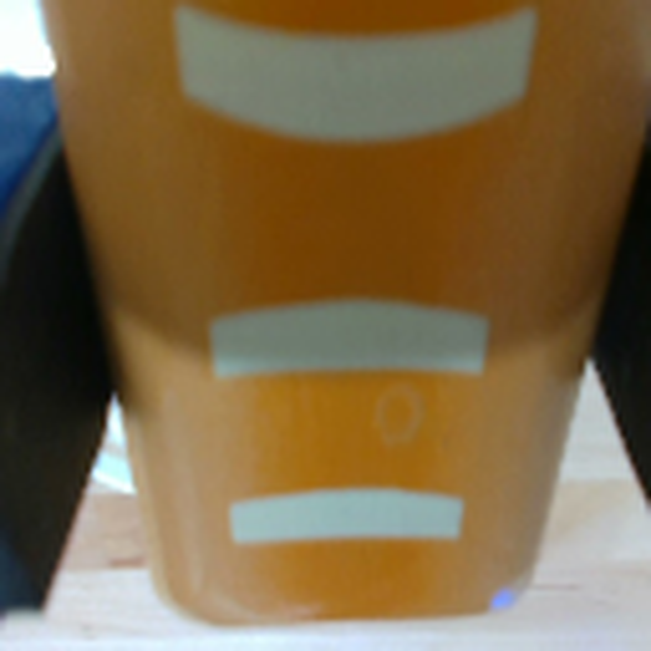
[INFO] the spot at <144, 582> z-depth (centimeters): 30.0
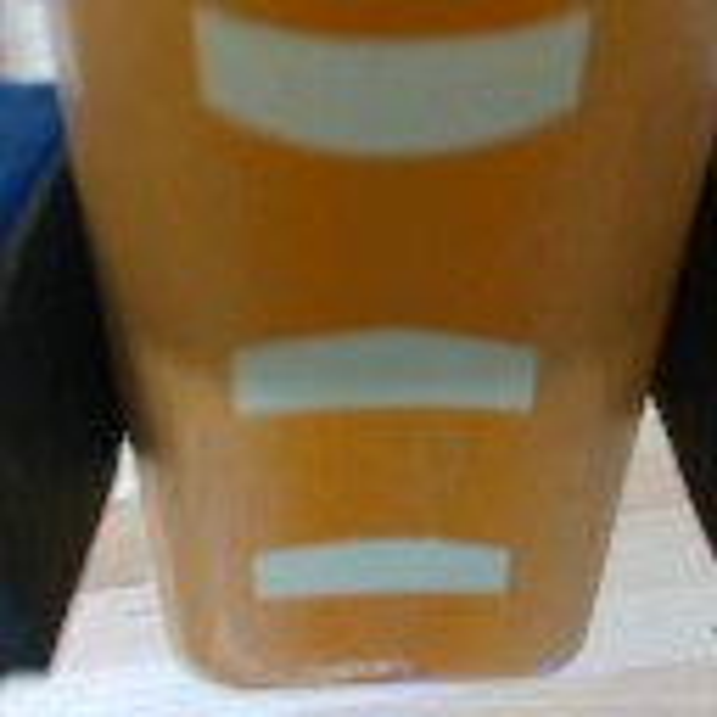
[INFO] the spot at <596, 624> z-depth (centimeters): 31.9
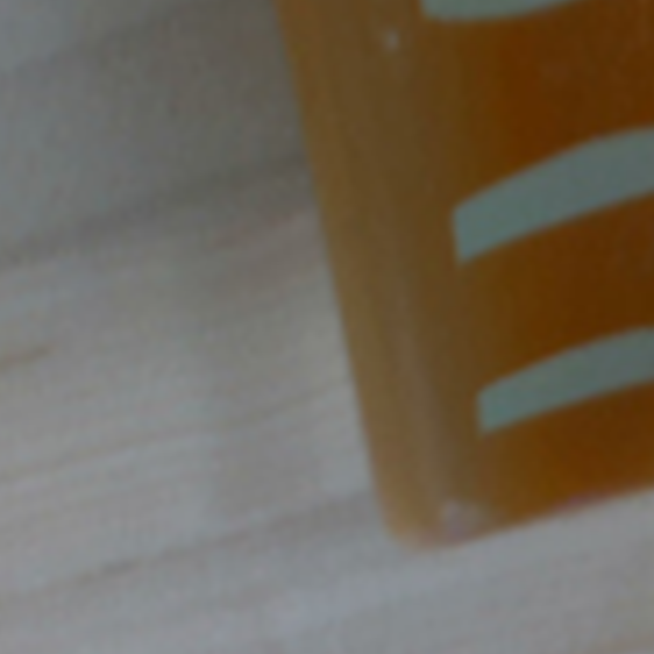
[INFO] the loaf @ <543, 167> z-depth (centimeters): 7.3
